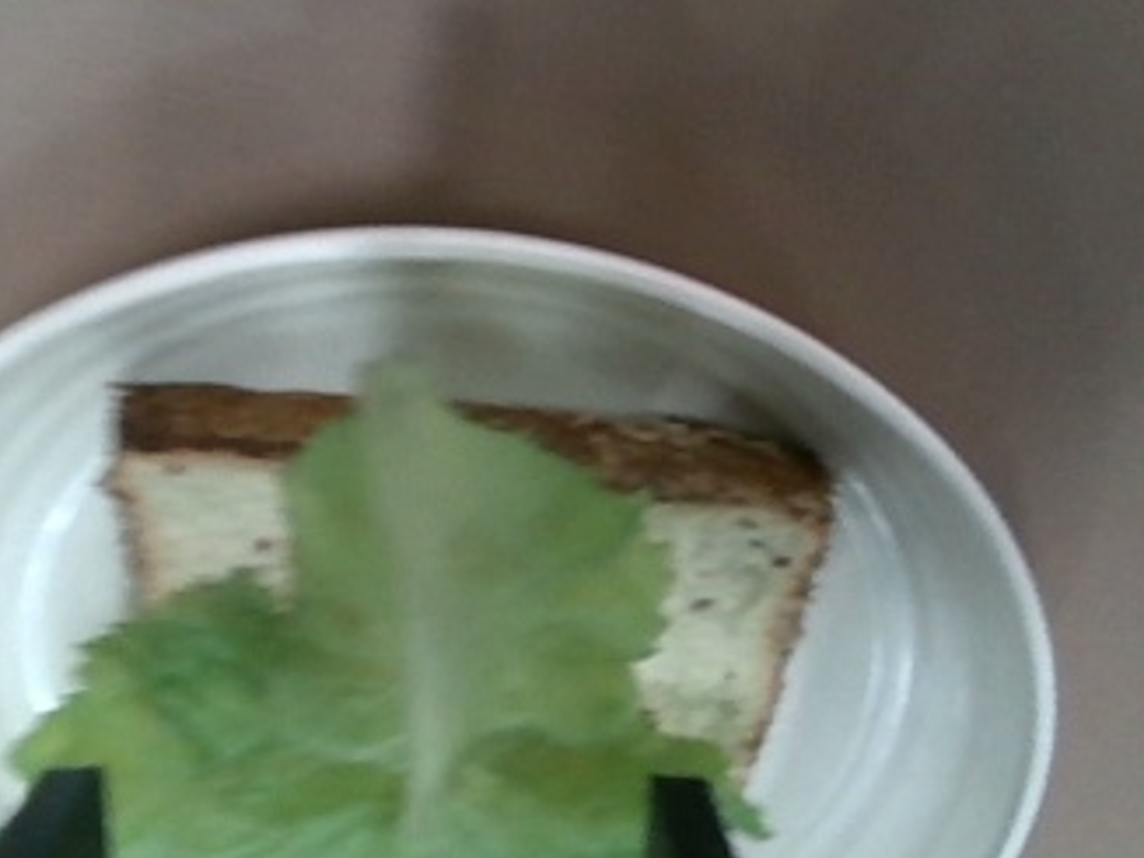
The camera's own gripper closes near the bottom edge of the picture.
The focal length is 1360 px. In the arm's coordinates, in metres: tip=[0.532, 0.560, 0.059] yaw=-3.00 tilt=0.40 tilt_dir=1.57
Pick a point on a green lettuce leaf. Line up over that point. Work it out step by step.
Green lettuce leaf: at (376, 775)
Where the gripper would land: (384, 838)
Offset right in the image ≈ 0.000 m
Offset up in the image ≈ 0.016 m
Image right, in the arm's axes = (cos(yaw), sin(yaw)) = (cos(-3.00), sin(-3.00)) = (-0.990, -0.141)
Image up, in the arm's axes = (-sin(yaw), cos(yaw)) = (0.141, -0.990)
Move = offset right × image right + offset up × image up = 0.000 × (-0.990, -0.141) + 0.016 × (0.141, -0.990) = (0.002, -0.016) m
Goal = tip + move = (0.532, 0.560) + (0.002, -0.016) = (0.534, 0.544) m
Distance to move = √(0.002² + (-0.016)²) = 0.016 m
Lined up before the move (within 0.02 m)? 0.016 < 0.02, so yes
